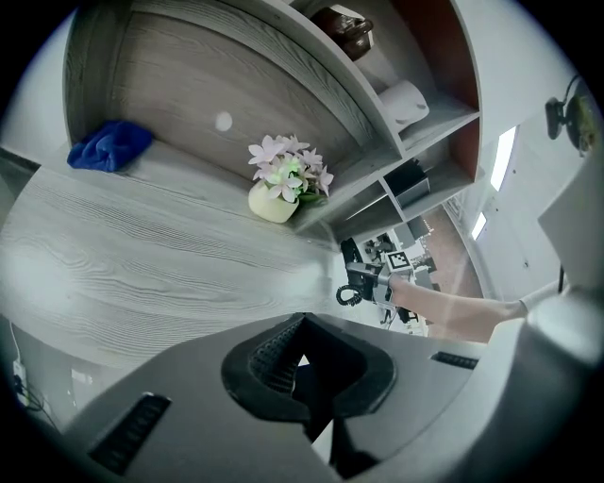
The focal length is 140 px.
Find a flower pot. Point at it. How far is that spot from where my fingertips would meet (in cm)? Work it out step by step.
Where the fingertips would meet: at (311, 307), depth: about 11.0 cm
Flower pot: at (276, 210), depth: about 34.8 cm
Ahead = object depth - fingertip depth = 34.8 - 11.0 = 23.8 cm
Right of the fingertips: about -7.3 cm
Down from the fingertips: about -13.3 cm
Distance = sqrt(ahead^2 + right^2 + down^2) = sqrt(23.8^2 + (-7.3)^2 + (-13.3)^2) = 28.2 cm
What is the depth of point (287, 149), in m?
0.28
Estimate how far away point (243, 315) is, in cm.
23.1
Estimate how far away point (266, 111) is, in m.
0.24
